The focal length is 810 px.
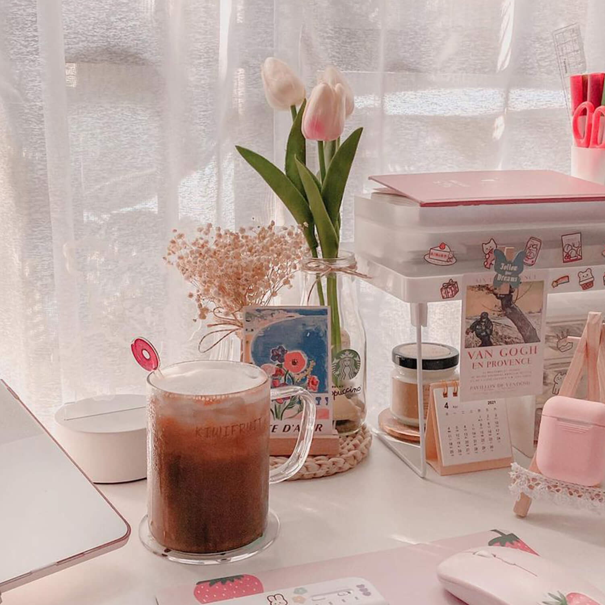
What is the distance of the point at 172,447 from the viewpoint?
729 millimetres

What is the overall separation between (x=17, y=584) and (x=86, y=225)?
1.76ft

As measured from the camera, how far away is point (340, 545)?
0.78 meters

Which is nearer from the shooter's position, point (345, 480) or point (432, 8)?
point (345, 480)

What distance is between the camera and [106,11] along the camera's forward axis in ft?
3.33

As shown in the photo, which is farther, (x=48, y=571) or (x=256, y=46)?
(x=256, y=46)

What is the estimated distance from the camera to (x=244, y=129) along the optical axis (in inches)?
43.7

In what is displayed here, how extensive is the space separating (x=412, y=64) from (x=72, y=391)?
0.67 meters

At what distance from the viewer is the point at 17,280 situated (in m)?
1.05

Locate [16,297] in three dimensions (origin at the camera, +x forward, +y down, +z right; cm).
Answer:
(106, -1, -37)

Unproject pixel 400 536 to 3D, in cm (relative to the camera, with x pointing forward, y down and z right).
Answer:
(80, 23, 10)

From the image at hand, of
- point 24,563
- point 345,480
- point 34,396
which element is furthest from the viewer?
point 34,396

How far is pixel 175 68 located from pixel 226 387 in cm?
50

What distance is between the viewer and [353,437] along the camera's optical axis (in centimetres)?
99

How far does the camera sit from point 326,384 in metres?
0.93

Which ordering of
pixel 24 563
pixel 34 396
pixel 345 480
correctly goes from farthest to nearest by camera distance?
pixel 34 396, pixel 345 480, pixel 24 563

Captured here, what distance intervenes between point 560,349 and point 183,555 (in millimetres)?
530

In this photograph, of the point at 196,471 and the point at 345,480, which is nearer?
the point at 196,471

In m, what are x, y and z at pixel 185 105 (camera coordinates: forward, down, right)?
(1.07, -0.26, -0.15)

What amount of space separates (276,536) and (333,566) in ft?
0.26

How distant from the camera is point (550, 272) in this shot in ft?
3.06

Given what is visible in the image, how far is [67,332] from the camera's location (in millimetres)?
1071

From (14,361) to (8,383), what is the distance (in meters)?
0.03
